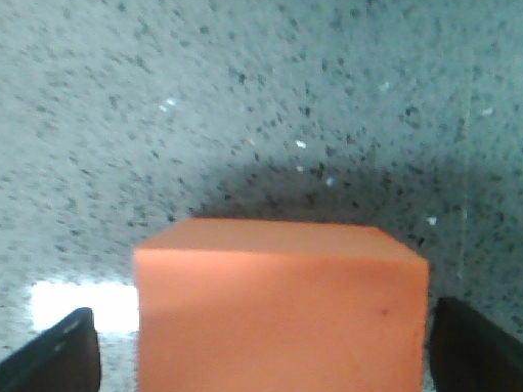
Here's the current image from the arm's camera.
In the wrist camera view, aligning the jaws with the orange cube located at <281, 328> takes a move of 0.001 m to the right and 0.010 m up.
The distance between the lens and the orange cube located at <281, 328> is 0.105 m.
